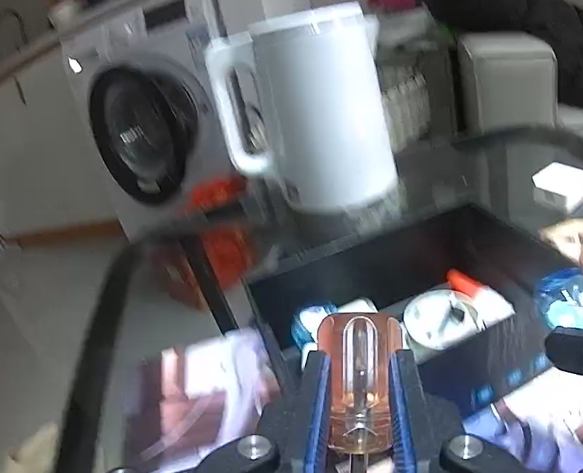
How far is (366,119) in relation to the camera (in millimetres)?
478

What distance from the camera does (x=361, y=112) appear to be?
47.1 centimetres

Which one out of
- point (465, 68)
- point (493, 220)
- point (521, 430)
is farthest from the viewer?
point (465, 68)

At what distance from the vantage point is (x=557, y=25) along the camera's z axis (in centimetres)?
88.0

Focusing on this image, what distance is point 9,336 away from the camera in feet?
4.422

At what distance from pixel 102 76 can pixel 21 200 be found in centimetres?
109.2

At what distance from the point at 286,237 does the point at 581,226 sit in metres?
0.313

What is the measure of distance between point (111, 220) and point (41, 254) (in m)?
0.495

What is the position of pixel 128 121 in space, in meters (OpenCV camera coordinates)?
(-0.554, -0.379, 1.351)

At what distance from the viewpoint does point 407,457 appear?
0.250 feet

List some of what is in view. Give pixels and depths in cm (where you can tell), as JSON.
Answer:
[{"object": "long counter", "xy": [32, 46], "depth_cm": 139.0}, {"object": "clear orange-handled screwdriver", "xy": [361, 382]}, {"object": "front-loading washing machine", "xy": [145, 120], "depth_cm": 131.7}, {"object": "grey floor", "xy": [32, 304], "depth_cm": 150.0}]

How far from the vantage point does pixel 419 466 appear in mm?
71

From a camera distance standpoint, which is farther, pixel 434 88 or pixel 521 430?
pixel 434 88

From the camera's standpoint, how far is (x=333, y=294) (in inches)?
12.25

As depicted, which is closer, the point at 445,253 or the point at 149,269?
the point at 445,253

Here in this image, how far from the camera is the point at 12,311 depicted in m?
1.504

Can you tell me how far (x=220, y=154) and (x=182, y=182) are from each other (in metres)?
0.148

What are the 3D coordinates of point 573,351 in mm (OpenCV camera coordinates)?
(102, 42, 131)
